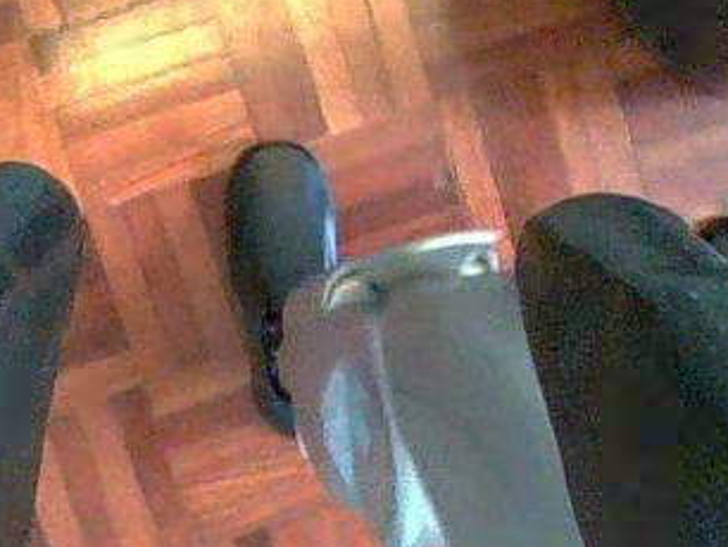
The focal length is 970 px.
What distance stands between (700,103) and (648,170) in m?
0.06

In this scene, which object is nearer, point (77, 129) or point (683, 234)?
point (683, 234)

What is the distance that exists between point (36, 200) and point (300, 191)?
0.54 m

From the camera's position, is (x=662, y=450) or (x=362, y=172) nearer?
(x=662, y=450)

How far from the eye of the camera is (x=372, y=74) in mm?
648

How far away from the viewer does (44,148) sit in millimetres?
618

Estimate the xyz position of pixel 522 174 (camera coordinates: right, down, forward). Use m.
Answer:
(0.105, -0.069, 0.680)

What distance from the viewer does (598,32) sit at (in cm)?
67.0

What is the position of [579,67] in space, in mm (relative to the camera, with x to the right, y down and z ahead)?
(144, -141, 673)

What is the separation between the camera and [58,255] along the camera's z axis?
3.58 inches

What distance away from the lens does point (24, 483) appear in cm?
8.3

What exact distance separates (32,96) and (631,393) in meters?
0.59

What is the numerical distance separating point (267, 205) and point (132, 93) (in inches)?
4.64

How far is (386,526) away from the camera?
0.35 m

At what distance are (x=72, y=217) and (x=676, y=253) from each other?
0.06 meters

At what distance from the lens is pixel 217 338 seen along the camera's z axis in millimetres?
662

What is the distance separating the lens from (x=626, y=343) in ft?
0.28

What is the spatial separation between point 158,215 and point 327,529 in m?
0.25

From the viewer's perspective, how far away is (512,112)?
0.67 metres

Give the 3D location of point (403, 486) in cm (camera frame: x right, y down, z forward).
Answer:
(1.1, 6.9, 32.9)
